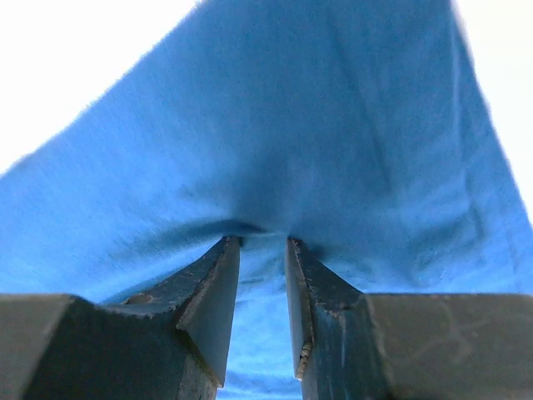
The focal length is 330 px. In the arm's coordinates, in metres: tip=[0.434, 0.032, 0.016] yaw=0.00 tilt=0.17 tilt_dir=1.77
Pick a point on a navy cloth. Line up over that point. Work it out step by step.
Navy cloth: at (326, 122)
Going straight down, the gripper lands at: (261, 238)
Error right in the picture ≈ 0.024 m
Error up in the picture ≈ 0.058 m
Picture right, in the arm's axes = (cos(yaw), sin(yaw)) = (cos(0.00), sin(0.00)) = (1.000, 0.000)
Picture up, in the arm's axes = (-sin(yaw), cos(yaw)) = (0.000, 1.000)
Move = error right × picture right + error up × picture up = 0.024 × (1.000, 0.000) + 0.058 × (0.000, 1.000) = (0.024, 0.058) m
Goal = tip + move = (0.434, 0.032) + (0.024, 0.058) = (0.458, 0.090) m
Length of the move = √(0.024² + 0.058²) = 0.063 m
Lined up already (within 0.02 m)? 0.063 ≥ 0.02, so no
